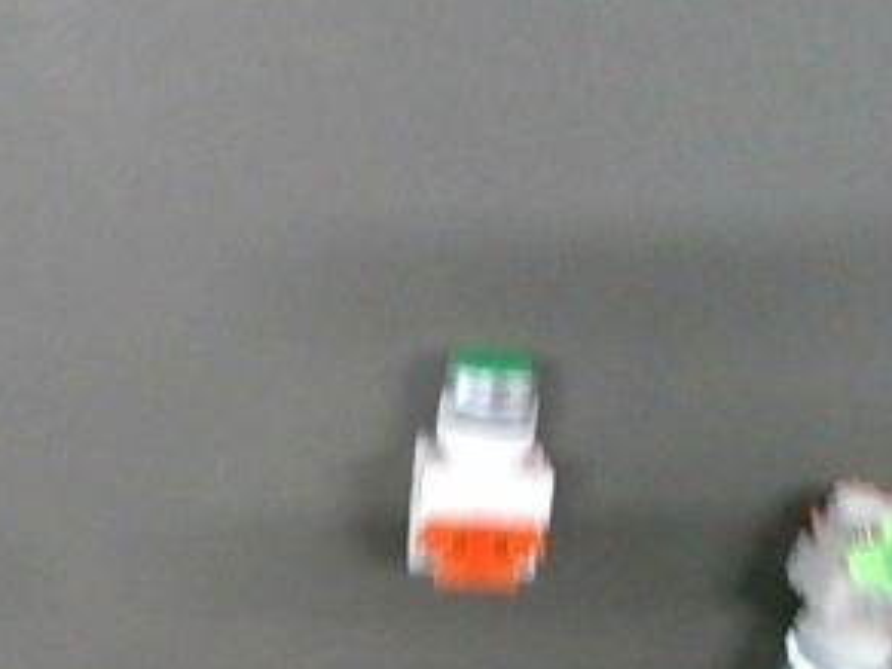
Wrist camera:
Scanning the photo from the right edge inward, does the orange-topped button at [484, 490] show up earlier than the green-faced button at [875, 575]?
[A] no
[B] yes
A

If an outpainting tool extended the scene outward past the orange-topped button at [484, 490], away from the green-faced button at [875, 575], which border would grow, left or right?
[A] right
[B] left
B

